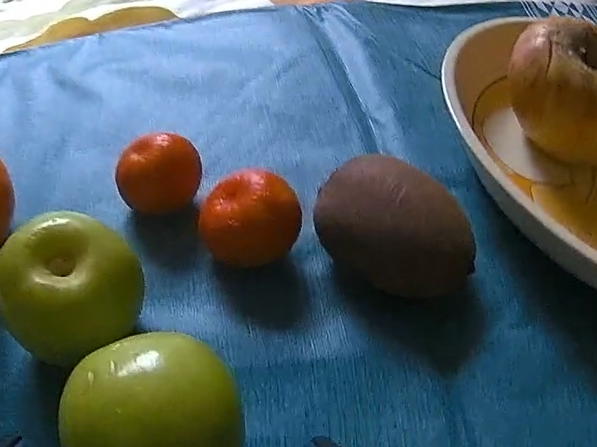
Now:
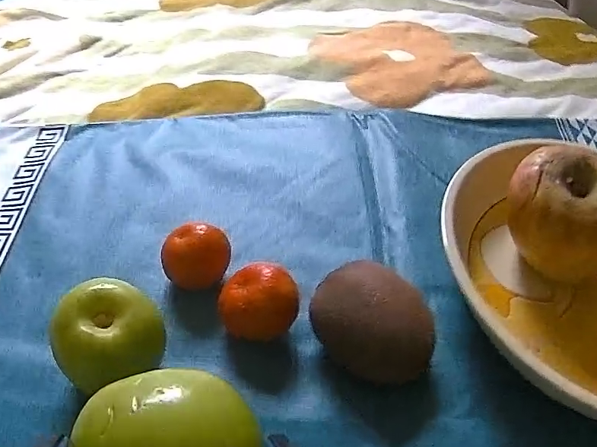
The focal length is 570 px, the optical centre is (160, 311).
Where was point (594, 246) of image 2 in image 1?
out of view
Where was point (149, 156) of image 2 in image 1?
[77, 77]
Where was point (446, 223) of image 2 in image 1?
[453, 105]
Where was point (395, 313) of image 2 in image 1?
[425, 210]
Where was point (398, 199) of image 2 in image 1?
[379, 90]
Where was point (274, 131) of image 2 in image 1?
[217, 33]
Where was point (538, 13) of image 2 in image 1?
out of view
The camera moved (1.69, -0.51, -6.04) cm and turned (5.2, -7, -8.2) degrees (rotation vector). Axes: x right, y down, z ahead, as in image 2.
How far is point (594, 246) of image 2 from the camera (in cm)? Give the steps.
Match in image 1: out of view, so can't triangulate
Estimated depth: about 21.5 cm
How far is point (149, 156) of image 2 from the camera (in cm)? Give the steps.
Match in image 1: (77, 77)
Lens distortion: too large to triangulate
Estimated depth: about 39.7 cm
